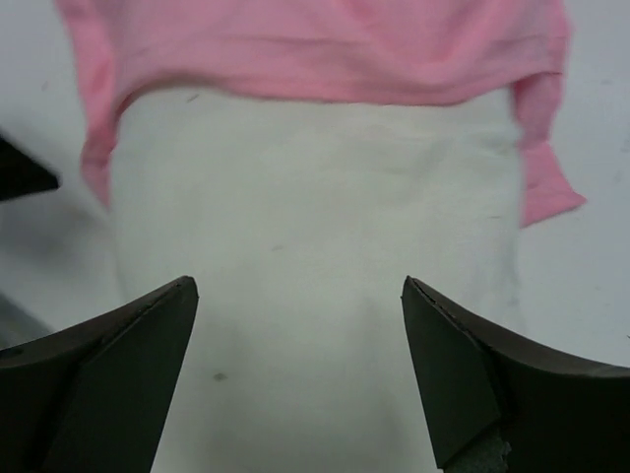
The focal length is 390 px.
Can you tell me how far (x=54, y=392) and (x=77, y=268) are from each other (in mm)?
378

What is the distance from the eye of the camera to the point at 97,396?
8.2cm

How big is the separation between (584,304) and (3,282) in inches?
22.77

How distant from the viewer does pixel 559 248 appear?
369 millimetres

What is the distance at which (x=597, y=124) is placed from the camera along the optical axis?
0.384 m

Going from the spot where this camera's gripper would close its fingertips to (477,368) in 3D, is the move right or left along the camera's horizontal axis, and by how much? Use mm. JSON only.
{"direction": "right", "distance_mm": 41}

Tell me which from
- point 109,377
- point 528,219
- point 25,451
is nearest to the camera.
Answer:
point 25,451

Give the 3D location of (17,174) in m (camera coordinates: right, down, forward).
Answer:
(-0.212, -0.048, 0.271)

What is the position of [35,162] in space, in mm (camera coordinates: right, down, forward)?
(-208, -60, 283)

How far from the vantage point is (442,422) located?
10.4cm

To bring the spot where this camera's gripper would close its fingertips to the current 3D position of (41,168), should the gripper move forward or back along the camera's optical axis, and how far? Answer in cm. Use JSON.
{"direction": "forward", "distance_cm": 13.7}

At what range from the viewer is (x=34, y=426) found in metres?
0.064

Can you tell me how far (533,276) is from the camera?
0.367 meters

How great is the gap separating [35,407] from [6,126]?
47.7 centimetres

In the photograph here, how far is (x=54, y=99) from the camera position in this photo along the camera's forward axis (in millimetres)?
413

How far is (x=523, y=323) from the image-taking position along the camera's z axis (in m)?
0.362

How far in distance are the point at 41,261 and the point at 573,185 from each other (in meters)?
0.543

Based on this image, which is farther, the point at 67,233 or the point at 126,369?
the point at 67,233

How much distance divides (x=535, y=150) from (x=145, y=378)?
0.406 meters

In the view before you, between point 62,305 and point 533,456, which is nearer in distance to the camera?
point 533,456

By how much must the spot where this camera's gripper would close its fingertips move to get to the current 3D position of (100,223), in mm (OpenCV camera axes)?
(-215, -36, 245)

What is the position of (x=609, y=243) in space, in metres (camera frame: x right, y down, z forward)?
(0.285, 0.001, 0.368)

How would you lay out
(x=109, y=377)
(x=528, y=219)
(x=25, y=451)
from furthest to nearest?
1. (x=528, y=219)
2. (x=109, y=377)
3. (x=25, y=451)

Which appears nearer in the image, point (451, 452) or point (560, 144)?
point (451, 452)

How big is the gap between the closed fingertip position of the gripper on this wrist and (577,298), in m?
0.335

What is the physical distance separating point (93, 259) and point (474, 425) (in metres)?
0.405

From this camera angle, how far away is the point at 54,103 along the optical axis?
0.413m
